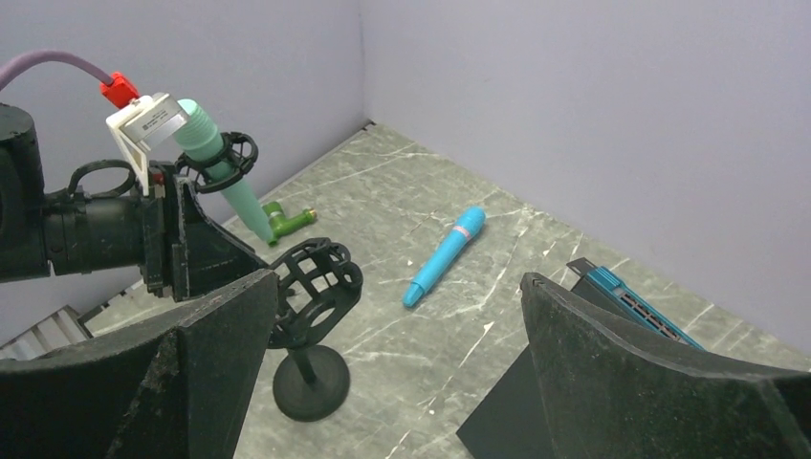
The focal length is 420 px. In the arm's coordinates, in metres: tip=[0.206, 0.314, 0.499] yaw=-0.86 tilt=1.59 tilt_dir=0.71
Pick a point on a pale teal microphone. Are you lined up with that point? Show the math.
Pale teal microphone: pixel (198, 138)
Going straight down, the gripper lands: below the picture
Error right in the picture ≈ -0.227 m
Error up in the picture ≈ 0.281 m
Picture right, in the arm's axes = (cos(yaw), sin(yaw)) = (cos(-0.86), sin(-0.86)) = (0.652, -0.758)
Picture up, in the arm's axes = (-sin(yaw), cos(yaw)) = (0.758, 0.652)
Move = error right × picture right + error up × picture up = -0.227 × (0.652, -0.758) + 0.281 × (0.758, 0.652) = (0.065, 0.355) m
Target = tip + move = (0.206, 0.314) + (0.065, 0.355) = (0.271, 0.669) m
Distance to move = √(0.065² + 0.355²) = 0.361 m
Lined up (within 0.02 m)? 0.361 ≥ 0.02, so no
